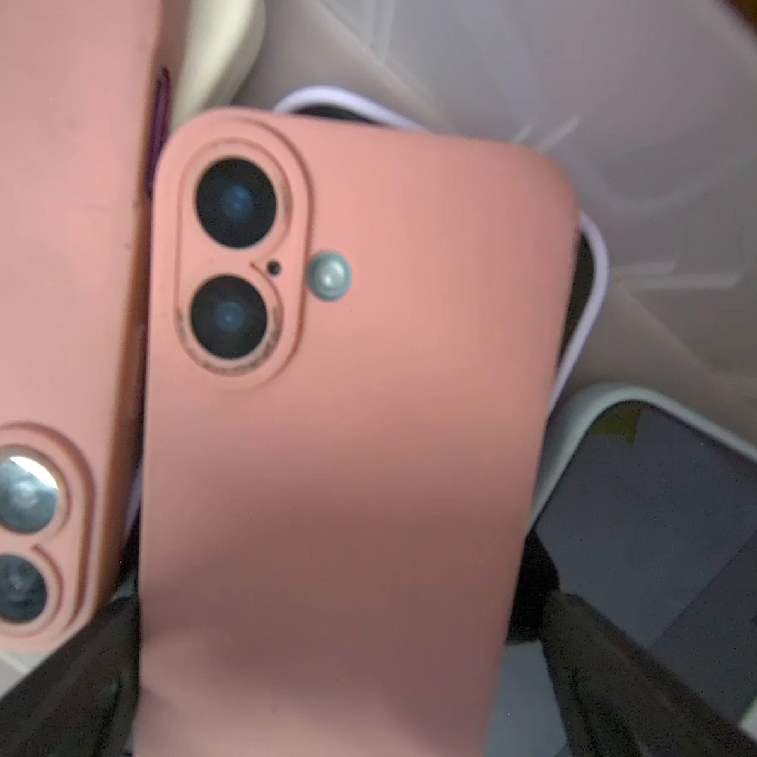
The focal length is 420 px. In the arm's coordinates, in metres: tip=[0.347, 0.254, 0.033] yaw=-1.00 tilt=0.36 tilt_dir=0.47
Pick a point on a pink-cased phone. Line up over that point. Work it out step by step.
Pink-cased phone: pixel (363, 258)
Going straight down, the gripper lands at: (323, 622)
Offset right in the picture ≈ 0.005 m
Offset up in the picture ≈ 0.071 m
Picture right, in the arm's axes = (cos(yaw), sin(yaw)) = (cos(-1.00), sin(-1.00)) = (0.540, -0.841)
Picture up, in the arm's axes = (-sin(yaw), cos(yaw)) = (0.841, 0.540)
Move = offset right × picture right + offset up × picture up = 0.005 × (0.540, -0.841) + 0.071 × (0.841, 0.540) = (0.062, 0.034) m
Target = tip + move = (0.347, 0.254) + (0.062, 0.034) = (0.409, 0.288) m
Distance to move = √(0.062² + 0.034²) = 0.071 m
Lined up already (within 0.02 m)? 0.071 ≥ 0.02, so no
